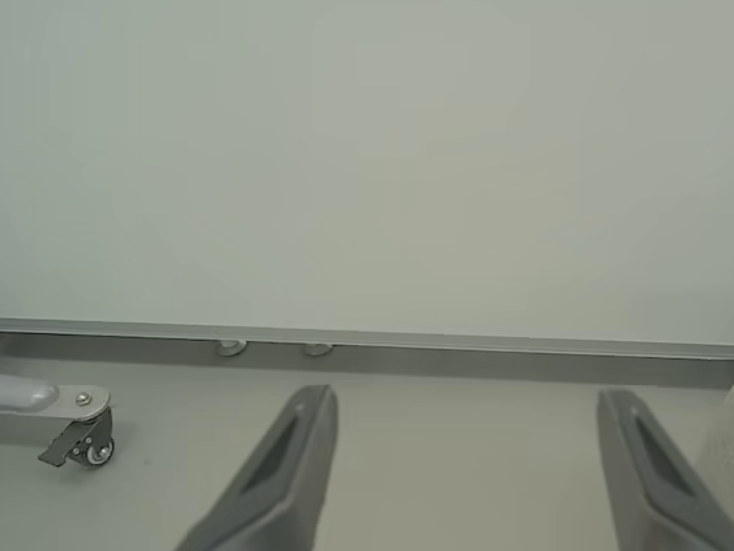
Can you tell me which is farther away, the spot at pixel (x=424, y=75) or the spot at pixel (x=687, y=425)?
The spot at pixel (x=687, y=425).
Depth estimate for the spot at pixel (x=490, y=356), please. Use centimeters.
That's 77.4cm.
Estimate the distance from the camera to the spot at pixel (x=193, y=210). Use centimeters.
Roughly 67.9cm from the viewpoint.
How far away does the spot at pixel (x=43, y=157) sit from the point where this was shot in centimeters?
It's about 67.9cm away.
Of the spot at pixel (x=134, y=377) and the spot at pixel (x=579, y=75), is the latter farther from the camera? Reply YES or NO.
NO.
